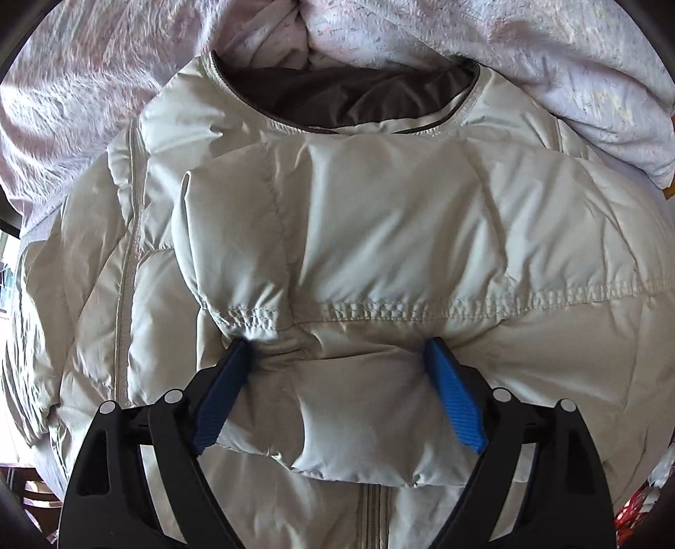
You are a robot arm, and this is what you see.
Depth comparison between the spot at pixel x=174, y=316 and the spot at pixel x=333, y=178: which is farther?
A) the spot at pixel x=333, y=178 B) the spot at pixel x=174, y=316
B) the spot at pixel x=174, y=316

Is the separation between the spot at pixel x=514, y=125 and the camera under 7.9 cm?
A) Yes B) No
B) No

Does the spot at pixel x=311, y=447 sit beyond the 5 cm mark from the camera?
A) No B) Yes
B) Yes

